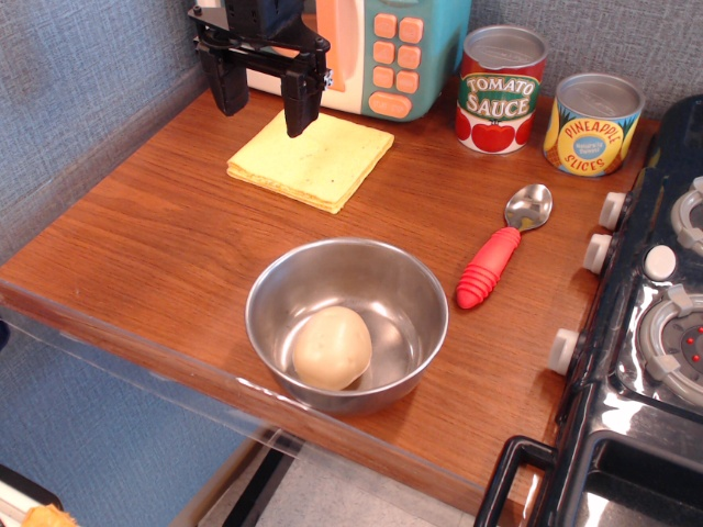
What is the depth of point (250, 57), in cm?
42.3
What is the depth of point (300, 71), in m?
0.403
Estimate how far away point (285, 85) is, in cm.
41.0
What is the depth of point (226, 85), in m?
0.448
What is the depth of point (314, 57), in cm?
40.0
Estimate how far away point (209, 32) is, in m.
0.432
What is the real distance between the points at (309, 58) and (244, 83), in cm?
7.6
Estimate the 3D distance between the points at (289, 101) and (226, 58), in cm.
5.6
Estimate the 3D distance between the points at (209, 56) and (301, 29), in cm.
6.4
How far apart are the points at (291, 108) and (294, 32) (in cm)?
4.5
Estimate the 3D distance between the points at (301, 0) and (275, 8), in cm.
2.9
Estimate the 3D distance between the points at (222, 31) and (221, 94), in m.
0.047
